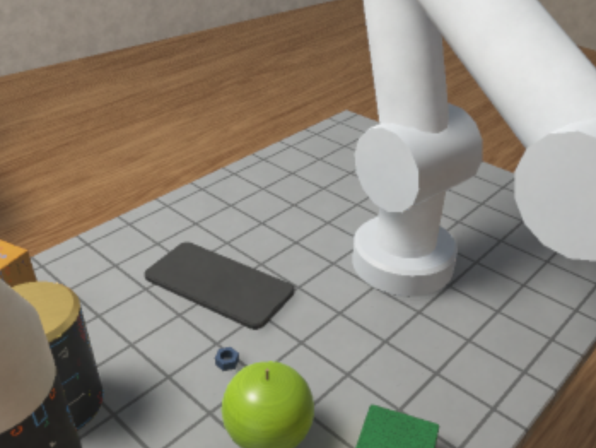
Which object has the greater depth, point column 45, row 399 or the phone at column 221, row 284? The phone at column 221, row 284.
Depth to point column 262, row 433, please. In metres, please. Around 0.435 m.
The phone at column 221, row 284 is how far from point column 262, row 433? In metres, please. Around 0.221 m.
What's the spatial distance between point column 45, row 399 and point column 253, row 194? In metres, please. Around 0.489 m.
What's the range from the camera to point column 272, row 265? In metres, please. Around 0.670 m.
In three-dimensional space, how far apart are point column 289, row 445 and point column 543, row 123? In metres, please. Around 0.288 m.
